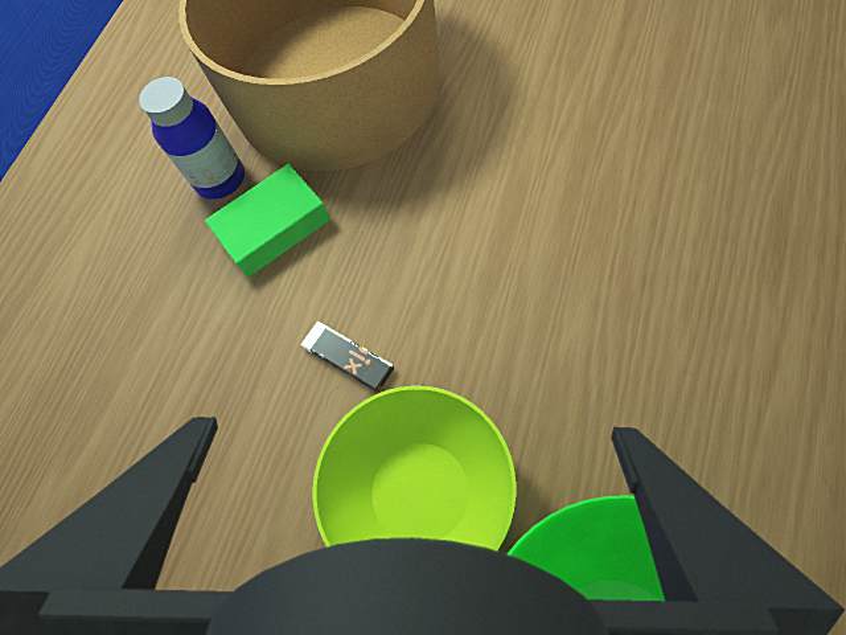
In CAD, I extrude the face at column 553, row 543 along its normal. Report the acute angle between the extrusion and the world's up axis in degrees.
55°
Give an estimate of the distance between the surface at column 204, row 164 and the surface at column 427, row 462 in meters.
0.260 m
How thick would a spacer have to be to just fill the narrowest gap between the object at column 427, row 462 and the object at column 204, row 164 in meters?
0.214 m
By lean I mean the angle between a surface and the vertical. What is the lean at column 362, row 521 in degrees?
47°
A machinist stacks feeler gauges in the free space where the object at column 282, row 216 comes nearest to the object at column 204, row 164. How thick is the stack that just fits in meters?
0.026 m
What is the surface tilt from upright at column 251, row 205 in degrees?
90°
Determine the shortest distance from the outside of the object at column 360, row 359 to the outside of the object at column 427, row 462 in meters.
0.026 m
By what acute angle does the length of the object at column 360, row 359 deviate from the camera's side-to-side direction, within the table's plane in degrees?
33°
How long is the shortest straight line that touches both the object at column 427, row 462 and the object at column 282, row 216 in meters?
0.142 m
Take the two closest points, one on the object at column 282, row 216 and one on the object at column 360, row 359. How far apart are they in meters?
0.065 m
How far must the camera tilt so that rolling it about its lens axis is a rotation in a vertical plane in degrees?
66°
